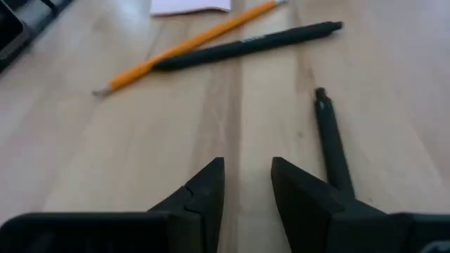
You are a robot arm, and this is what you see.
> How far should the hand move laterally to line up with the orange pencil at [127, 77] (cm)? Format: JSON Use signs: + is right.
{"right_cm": -7.6}
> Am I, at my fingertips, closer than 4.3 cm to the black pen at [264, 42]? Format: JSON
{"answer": false}
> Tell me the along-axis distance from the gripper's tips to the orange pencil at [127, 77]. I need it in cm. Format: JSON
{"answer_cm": 5.7}
